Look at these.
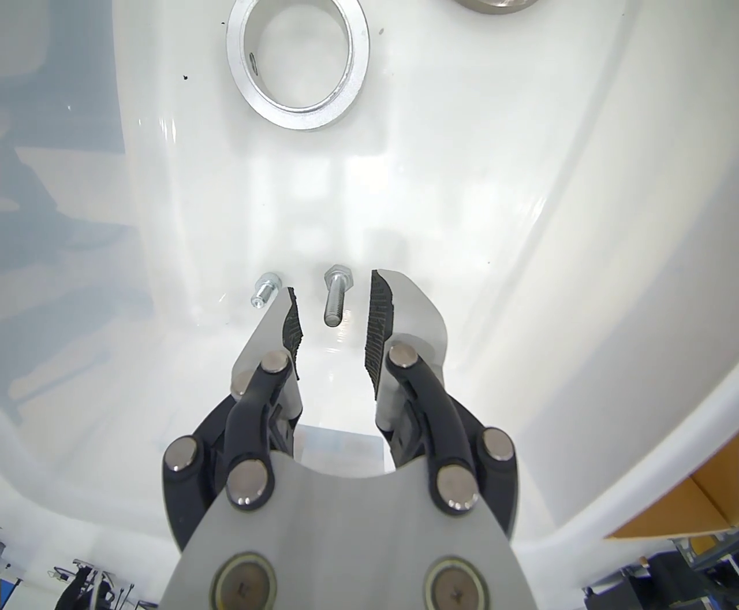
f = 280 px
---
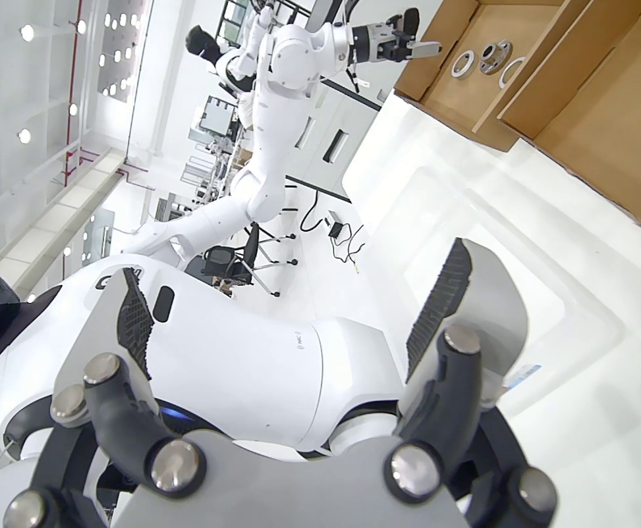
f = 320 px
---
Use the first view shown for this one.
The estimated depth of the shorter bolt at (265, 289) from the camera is 14 cm.
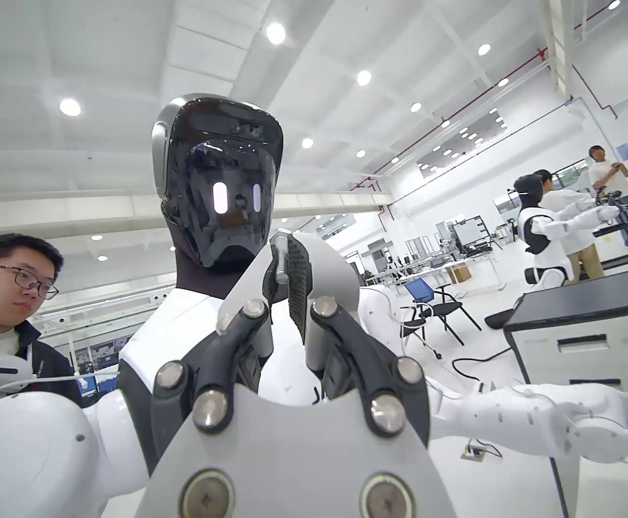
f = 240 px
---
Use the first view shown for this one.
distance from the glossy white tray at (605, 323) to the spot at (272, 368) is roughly 20 cm
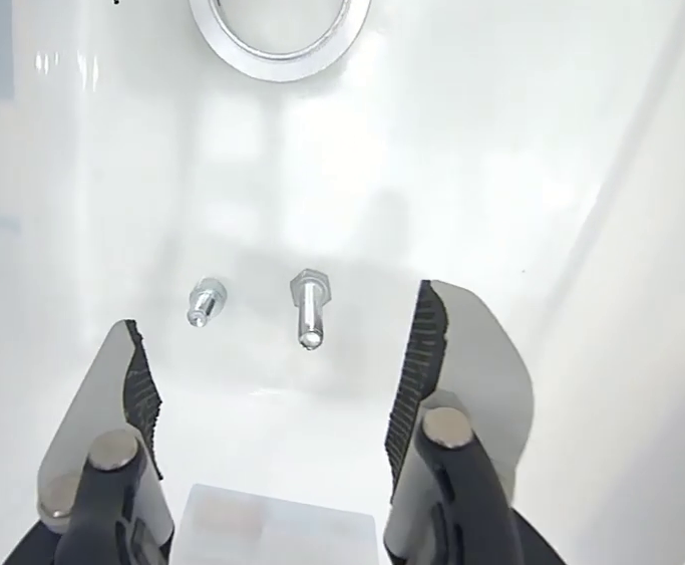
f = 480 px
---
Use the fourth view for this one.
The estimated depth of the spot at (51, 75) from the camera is 14 cm.
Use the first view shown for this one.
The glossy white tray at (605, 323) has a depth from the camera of 16 cm.
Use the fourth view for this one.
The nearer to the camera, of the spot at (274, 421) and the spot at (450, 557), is the spot at (450, 557).
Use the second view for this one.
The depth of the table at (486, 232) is 45 cm.
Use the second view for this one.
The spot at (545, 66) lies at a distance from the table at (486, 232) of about 21 cm.
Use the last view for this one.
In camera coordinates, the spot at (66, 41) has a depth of 14 cm.
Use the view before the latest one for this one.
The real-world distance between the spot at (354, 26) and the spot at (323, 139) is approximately 199 cm.
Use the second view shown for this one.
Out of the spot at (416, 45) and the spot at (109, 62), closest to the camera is the spot at (416, 45).
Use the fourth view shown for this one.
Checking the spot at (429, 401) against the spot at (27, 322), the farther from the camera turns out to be the spot at (27, 322).
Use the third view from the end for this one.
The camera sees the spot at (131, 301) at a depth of 10 cm.
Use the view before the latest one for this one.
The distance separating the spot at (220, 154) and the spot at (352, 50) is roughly 427 cm.
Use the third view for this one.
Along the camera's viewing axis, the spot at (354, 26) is 302 cm out.
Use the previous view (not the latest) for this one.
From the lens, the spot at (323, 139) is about 485 cm away.
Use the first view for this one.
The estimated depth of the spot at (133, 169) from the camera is 12 cm.
